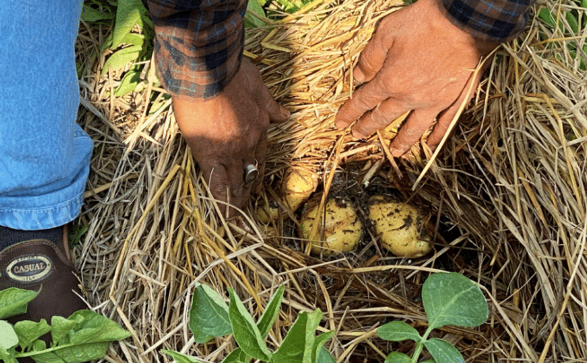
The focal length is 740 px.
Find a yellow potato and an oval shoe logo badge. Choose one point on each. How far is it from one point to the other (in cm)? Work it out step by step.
Yellow potato: pixel (399, 227), depth ≈ 80.3 cm
Oval shoe logo badge: pixel (29, 268), depth ≈ 73.3 cm
Offset in the image plane ≈ 37.8 cm
Depth offset = 80.3 - 73.3 = 7.0 cm
Distance = √(offset in the image plane² + depth offset²) = √(37.8² + 7.0²) = 38.4 cm
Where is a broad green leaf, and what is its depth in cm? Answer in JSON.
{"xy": [85, 329], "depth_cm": 66.1}
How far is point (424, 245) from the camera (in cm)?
79.9
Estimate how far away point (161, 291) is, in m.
0.697
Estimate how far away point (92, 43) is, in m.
0.806
